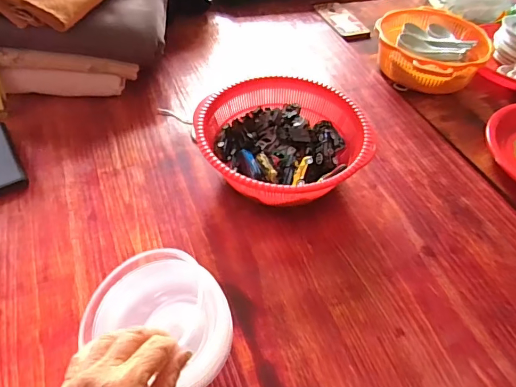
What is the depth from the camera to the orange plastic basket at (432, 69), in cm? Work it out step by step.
Edges: (377, 50), (492, 50)
True size parallel to the image plane ≈ 22.5 cm
Size in pixels = 492 - 377 = 115 px
Focal length ≈ 430 px
Distance from the camera = focal length · true size / size in pixels = 430 · 22.5 / 115 = 84.1 cm
